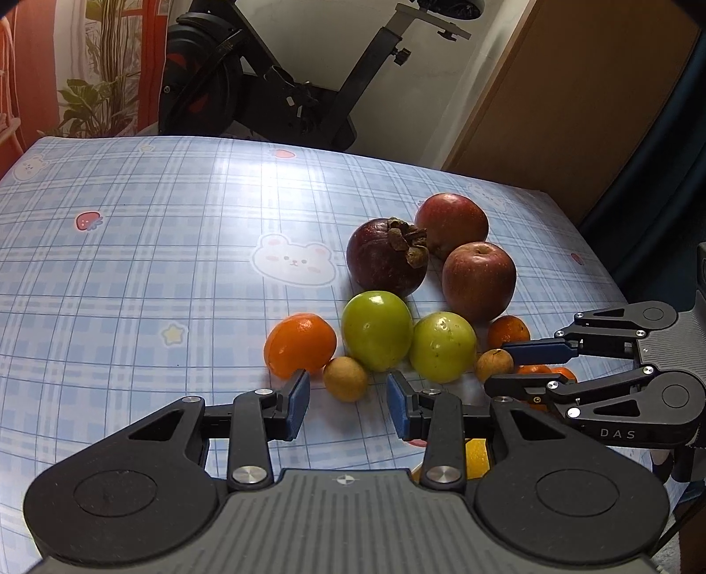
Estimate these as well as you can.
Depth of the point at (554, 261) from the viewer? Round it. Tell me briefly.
In camera coordinates, the point at (554, 261) has a depth of 0.39 m.
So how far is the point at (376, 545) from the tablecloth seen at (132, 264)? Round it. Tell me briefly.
Straight-line distance, the point at (376, 545) to the tablecloth seen at (132, 264): 0.24 m.
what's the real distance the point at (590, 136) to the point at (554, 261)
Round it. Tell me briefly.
distance from the point at (590, 136) to the point at (554, 261) is roughly 0.31 m
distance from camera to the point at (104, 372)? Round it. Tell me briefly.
The point at (104, 372) sits 0.16 m from the camera.
